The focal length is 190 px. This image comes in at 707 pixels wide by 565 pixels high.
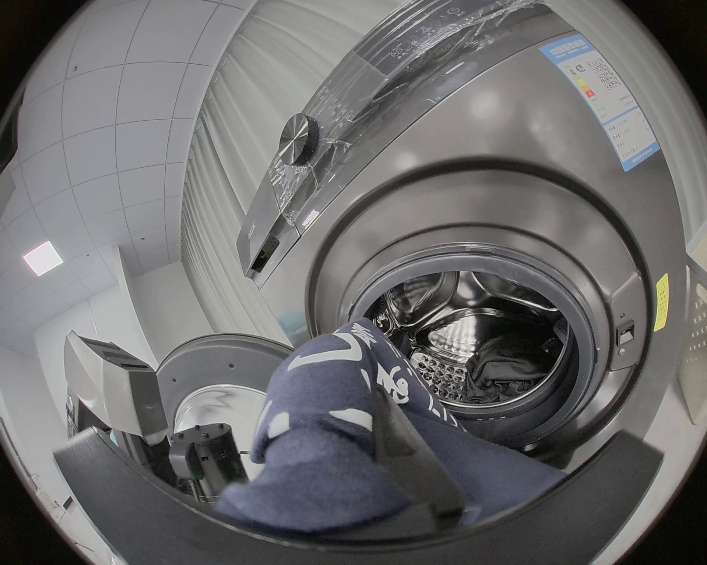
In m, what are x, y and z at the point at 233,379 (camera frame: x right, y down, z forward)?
(-0.199, 0.161, 0.259)

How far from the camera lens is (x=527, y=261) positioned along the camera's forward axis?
11.7cm

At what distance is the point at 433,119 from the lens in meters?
0.11

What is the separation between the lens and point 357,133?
14.6 centimetres

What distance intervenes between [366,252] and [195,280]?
12.743 feet

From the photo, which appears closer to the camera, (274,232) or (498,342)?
(274,232)

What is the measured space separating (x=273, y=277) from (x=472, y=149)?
1.056 feet

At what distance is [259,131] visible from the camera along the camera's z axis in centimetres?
84.5

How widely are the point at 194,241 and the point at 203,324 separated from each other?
5.385 ft

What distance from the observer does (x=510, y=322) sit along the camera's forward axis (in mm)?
376

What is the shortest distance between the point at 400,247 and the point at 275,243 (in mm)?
197

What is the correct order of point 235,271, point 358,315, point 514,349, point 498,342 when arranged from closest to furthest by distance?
point 358,315 → point 514,349 → point 498,342 → point 235,271

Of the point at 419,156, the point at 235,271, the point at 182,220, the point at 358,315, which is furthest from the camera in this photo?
the point at 182,220

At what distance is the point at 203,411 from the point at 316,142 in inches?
16.79

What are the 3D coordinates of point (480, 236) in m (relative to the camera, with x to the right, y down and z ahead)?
(0.103, -0.037, 0.137)

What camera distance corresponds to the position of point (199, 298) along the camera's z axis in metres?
2.99

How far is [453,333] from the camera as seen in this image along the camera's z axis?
48.2 centimetres

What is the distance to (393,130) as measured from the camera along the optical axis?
13.1cm

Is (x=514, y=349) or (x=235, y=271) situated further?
(x=235, y=271)

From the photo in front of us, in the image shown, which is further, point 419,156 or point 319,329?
point 319,329

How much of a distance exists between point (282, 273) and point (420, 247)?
8.49 inches

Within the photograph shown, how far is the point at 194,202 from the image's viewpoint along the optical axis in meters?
1.78

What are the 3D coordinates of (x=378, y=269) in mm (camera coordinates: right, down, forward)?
(26, -13, 205)
